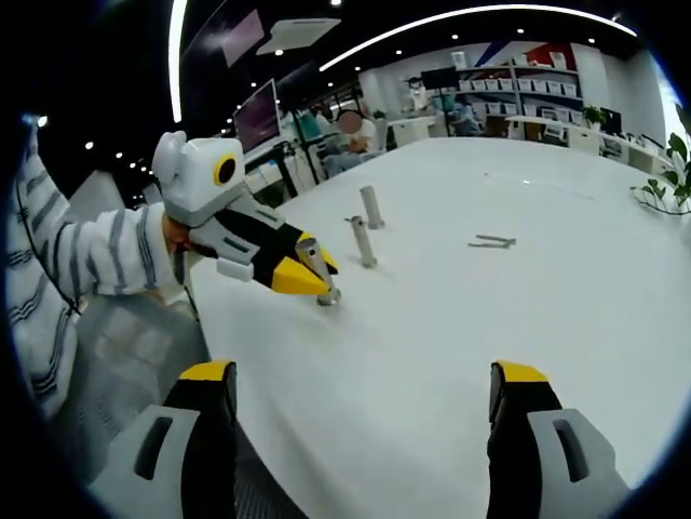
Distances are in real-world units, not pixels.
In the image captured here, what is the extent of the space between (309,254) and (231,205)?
0.099 metres

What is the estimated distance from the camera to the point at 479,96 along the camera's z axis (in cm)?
340.7

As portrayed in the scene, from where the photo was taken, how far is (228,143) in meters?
0.149

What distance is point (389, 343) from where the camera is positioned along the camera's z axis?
0.181 metres

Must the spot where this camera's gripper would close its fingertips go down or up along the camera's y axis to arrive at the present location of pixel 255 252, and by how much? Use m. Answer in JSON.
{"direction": "up", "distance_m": 0.071}

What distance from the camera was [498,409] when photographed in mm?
65

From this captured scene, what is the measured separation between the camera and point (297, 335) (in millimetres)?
214

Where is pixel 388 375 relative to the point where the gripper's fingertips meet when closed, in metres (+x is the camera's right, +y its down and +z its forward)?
(0.020, 0.022, 0.031)

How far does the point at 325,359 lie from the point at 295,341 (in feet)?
0.140

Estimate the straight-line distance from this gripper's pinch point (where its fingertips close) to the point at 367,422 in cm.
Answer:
4.6

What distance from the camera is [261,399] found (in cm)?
16.1

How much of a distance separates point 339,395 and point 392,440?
0.179 feet

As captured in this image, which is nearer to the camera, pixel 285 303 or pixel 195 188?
pixel 195 188

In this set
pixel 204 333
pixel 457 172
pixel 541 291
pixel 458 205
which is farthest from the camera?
pixel 457 172

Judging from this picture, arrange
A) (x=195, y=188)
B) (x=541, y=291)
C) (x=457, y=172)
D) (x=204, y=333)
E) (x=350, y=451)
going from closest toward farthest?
(x=350, y=451), (x=195, y=188), (x=541, y=291), (x=204, y=333), (x=457, y=172)

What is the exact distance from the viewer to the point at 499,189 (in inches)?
13.86

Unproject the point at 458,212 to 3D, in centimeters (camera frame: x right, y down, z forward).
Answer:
(15.7, -8.0, 32.1)

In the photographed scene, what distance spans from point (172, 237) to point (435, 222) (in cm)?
33.1

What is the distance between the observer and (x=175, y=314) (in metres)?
0.256

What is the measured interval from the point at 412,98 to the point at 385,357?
5.144m

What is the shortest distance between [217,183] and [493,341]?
253 mm

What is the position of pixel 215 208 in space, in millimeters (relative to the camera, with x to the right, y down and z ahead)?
(-122, -49, 168)

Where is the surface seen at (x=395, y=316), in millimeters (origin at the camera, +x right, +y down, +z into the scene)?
(36, 47, 202)

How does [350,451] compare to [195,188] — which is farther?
[195,188]

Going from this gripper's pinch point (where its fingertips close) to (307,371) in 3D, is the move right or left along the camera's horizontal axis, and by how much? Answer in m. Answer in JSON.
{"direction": "left", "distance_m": 0.046}

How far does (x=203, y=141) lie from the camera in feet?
0.455

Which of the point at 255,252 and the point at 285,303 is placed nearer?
the point at 255,252
